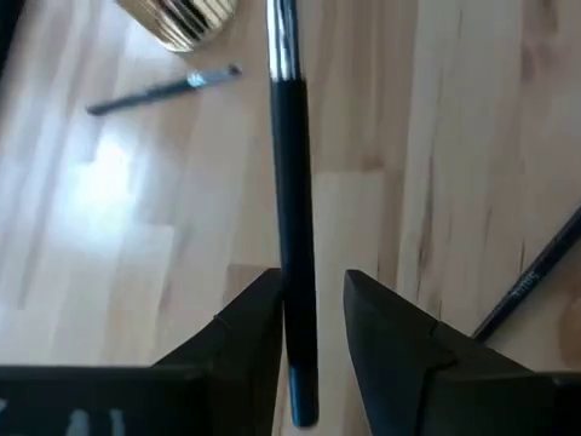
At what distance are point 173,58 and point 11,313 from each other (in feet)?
0.741

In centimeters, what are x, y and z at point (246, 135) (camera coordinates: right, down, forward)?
(-2.6, -4.8, 22.6)

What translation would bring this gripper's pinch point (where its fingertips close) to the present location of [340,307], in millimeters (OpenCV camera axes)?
(14, 20, 67)

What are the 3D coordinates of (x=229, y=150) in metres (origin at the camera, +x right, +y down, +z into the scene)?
(-0.036, -0.039, 0.229)

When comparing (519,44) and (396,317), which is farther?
(519,44)

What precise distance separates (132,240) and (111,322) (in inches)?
2.06

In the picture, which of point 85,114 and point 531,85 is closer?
point 531,85

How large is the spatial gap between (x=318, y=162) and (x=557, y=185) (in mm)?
102

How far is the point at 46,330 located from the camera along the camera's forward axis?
0.873 feet

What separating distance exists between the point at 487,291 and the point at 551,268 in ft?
0.076

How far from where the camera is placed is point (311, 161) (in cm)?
20.2

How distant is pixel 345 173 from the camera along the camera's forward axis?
0.627 ft

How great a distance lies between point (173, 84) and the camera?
26.3cm

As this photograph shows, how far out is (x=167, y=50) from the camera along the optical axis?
0.279 meters

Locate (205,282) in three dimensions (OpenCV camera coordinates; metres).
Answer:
(-0.047, 0.036, 0.214)

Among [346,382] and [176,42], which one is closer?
[346,382]

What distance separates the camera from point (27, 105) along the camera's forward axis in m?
0.356

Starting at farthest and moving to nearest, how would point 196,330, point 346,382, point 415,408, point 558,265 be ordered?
point 196,330 > point 346,382 > point 558,265 > point 415,408

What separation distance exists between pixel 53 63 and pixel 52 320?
0.769 feet

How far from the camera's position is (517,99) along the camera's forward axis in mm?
163

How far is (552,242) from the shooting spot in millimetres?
143

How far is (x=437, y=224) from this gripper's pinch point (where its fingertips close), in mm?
80

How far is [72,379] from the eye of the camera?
3.4 centimetres

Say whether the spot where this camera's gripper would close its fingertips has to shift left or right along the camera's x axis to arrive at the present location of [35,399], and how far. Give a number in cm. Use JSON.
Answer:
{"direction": "left", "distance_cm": 3.1}

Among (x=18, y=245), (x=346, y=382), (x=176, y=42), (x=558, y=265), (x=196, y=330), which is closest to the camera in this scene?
(x=558, y=265)

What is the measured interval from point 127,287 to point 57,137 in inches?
6.43

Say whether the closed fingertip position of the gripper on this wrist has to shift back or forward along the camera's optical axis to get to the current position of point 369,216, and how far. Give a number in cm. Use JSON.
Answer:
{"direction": "forward", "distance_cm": 7.1}
